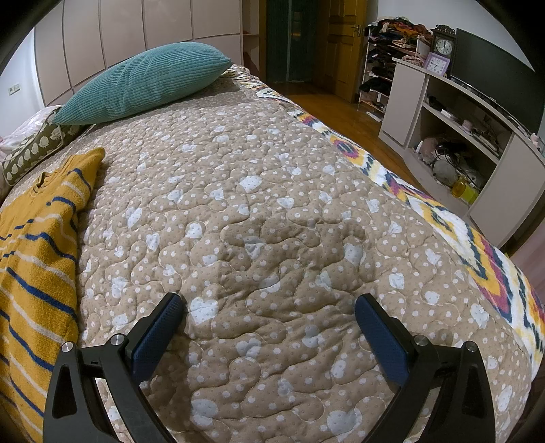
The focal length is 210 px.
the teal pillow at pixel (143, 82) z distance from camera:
264 millimeters
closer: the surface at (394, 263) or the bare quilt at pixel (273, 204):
the surface at (394, 263)
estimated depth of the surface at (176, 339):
91 millimeters
